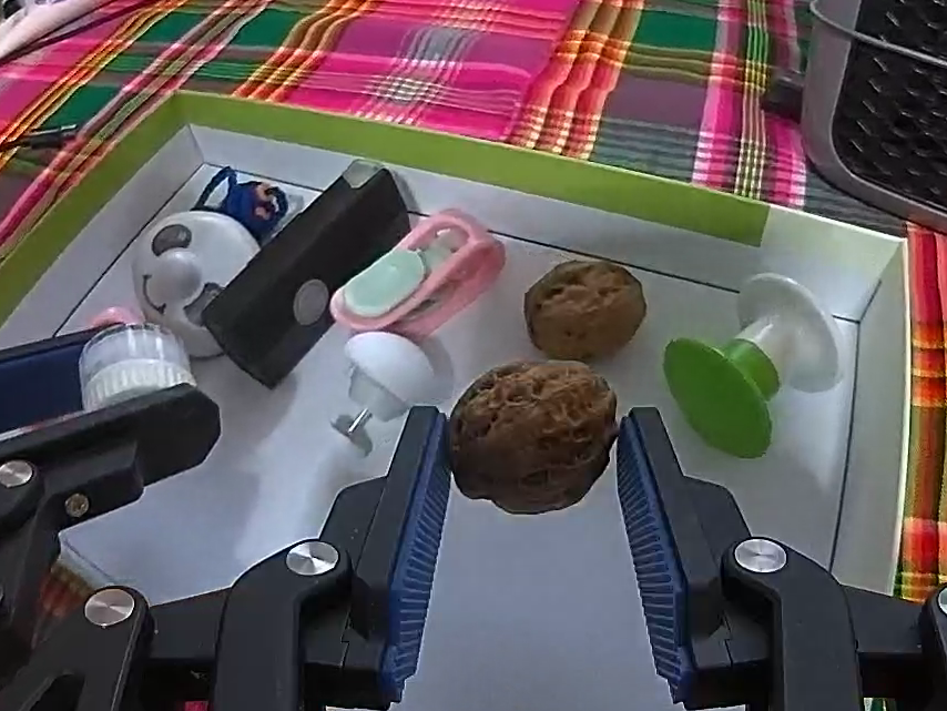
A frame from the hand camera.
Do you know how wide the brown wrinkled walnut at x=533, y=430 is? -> 2.7 centimetres.
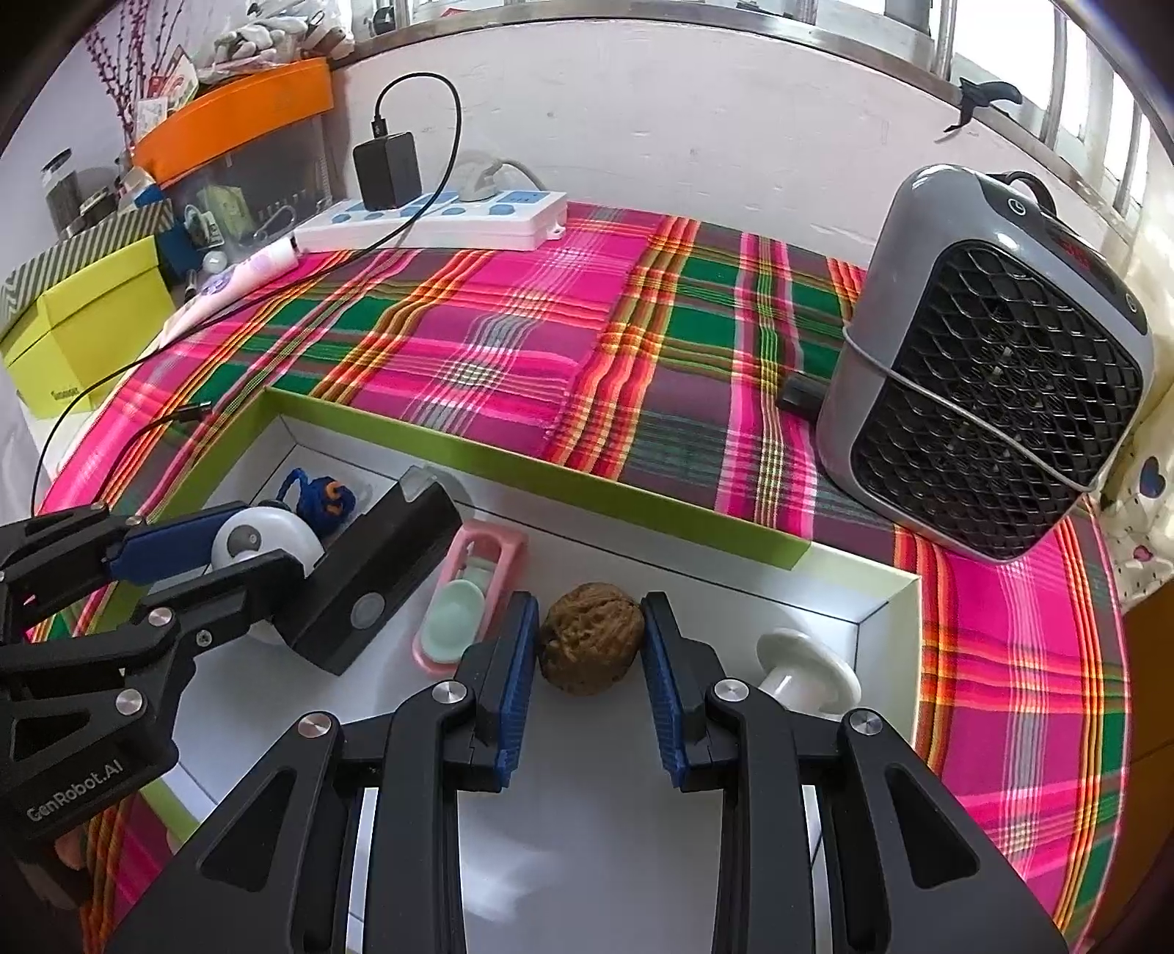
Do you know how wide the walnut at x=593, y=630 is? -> 2.3 centimetres.
